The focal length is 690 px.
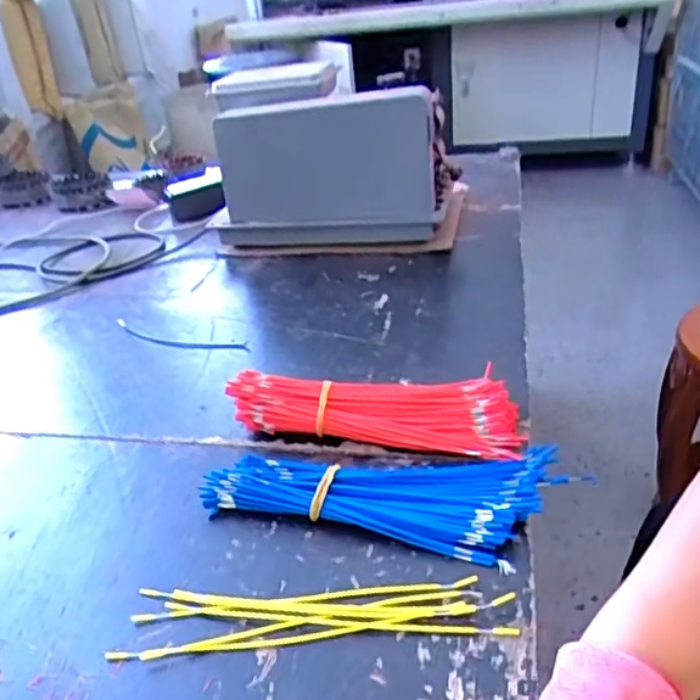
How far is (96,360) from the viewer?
0.778m

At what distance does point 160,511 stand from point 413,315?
37.4cm

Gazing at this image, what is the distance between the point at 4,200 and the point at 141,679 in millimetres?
1180

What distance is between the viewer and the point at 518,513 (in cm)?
48.9

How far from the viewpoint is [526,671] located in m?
0.398

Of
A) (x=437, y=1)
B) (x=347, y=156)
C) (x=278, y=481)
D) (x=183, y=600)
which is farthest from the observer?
(x=437, y=1)

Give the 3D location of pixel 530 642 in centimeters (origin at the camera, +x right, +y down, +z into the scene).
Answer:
(10.7, 17.4, 41.3)

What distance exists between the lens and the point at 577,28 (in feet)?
7.054

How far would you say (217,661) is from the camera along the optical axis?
43.0cm

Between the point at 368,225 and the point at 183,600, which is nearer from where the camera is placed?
the point at 183,600

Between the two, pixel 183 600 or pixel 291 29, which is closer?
pixel 183 600

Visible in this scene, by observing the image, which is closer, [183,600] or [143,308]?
[183,600]

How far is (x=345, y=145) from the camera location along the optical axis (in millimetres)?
1024

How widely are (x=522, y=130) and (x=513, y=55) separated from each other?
315 mm

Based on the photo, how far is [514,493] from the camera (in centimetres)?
50.8

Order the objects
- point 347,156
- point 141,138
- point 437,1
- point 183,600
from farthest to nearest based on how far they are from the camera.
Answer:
point 141,138
point 437,1
point 347,156
point 183,600

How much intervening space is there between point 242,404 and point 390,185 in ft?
2.053

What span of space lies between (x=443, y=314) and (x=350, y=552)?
372 mm

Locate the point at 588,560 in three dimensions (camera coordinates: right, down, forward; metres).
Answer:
(0.389, 0.344, 1.134)

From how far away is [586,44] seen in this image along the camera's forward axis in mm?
2211

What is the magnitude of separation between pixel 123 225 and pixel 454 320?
660 mm

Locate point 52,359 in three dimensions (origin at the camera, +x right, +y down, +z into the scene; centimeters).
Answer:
(-33.8, 1.1, 78.0)

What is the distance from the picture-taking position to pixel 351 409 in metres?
0.594
